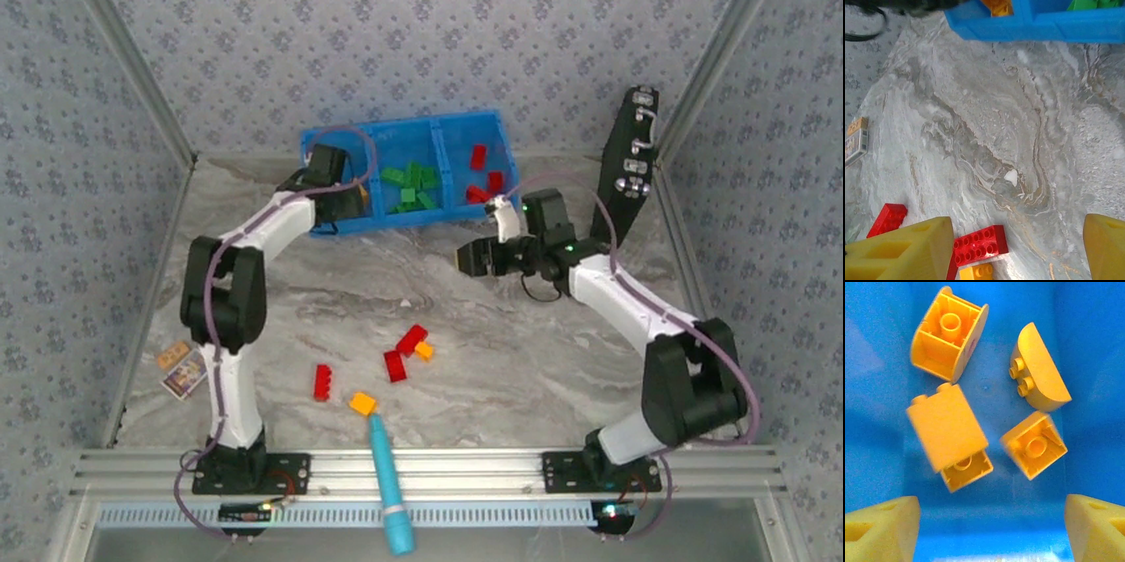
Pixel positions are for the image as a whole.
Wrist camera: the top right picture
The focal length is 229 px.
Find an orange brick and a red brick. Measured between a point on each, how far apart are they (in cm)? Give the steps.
Orange brick: at (976, 272), depth ≈ 24.1 cm
Red brick: at (981, 244), depth ≈ 25.9 cm
Difference in the image plane ≈ 2.2 cm
Depth difference = 25.9 − 24.1 = 1.8 cm
Distance = √(difference in the image plane² + depth difference²) = √(2.2² + 1.8²) = 2.8 cm
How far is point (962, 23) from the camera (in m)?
0.346
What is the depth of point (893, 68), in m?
0.559
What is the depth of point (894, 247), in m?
0.072
